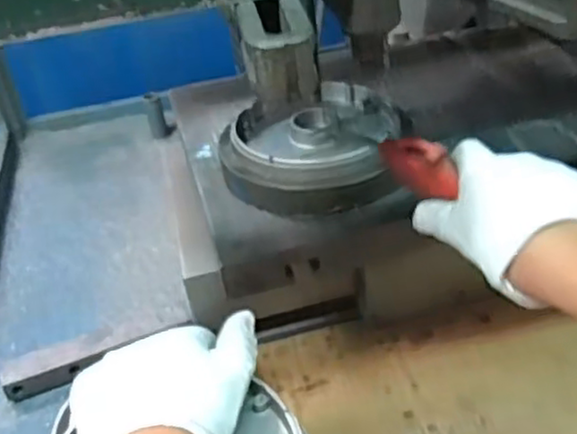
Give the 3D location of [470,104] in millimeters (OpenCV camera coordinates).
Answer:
(179, -111, 659)

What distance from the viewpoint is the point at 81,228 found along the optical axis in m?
1.15

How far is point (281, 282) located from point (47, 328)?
1.787 ft

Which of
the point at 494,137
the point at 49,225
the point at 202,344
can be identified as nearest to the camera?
the point at 202,344

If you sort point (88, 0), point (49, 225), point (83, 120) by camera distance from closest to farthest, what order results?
point (88, 0), point (49, 225), point (83, 120)

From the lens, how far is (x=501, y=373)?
0.61m

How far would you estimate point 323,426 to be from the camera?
0.58 meters

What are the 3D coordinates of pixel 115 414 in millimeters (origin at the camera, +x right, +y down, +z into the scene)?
(-96, 110, 392)

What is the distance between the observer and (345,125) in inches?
23.44

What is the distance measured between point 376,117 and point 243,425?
0.30 meters

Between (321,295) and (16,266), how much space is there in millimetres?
599

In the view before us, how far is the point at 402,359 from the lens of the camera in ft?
2.06

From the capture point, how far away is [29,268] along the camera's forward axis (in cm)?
105.2

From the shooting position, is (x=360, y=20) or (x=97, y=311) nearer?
(x=360, y=20)

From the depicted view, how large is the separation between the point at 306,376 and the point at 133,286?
424 mm

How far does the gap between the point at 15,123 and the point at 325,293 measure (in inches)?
36.82

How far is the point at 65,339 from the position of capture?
0.89m

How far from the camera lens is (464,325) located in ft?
2.15

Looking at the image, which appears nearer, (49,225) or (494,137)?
(494,137)

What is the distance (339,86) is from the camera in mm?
636

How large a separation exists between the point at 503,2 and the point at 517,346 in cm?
38.3

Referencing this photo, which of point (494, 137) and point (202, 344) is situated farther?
point (494, 137)

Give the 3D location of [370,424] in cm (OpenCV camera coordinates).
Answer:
(6.9, 17.3, 57.8)
